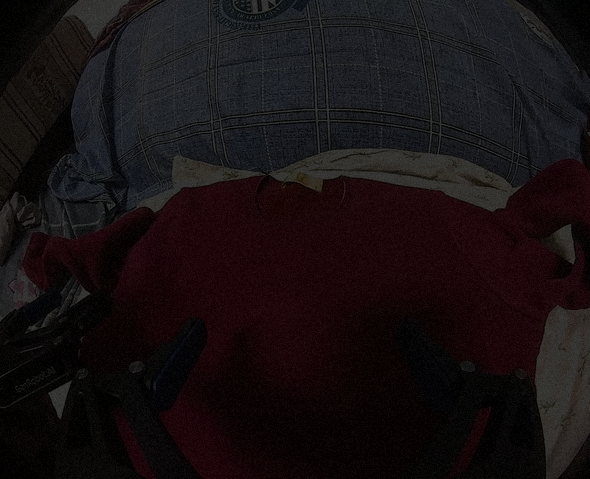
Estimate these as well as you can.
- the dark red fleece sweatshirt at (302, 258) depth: 17 cm
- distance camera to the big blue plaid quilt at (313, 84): 24 cm
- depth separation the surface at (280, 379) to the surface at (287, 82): 13 cm
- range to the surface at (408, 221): 19 cm
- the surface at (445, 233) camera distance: 16 cm
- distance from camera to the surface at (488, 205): 21 cm
